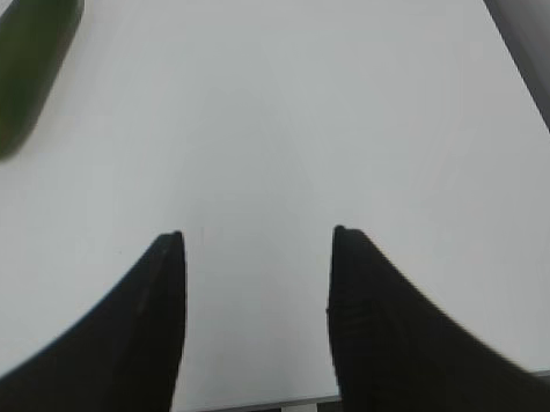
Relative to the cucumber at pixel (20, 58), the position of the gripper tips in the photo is lower.
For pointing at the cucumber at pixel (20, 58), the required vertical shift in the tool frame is down.
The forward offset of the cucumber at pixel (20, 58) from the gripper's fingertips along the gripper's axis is 29 cm.
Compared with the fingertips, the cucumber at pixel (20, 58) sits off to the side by 16 cm to the left.
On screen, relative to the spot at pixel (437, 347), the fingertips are higher.
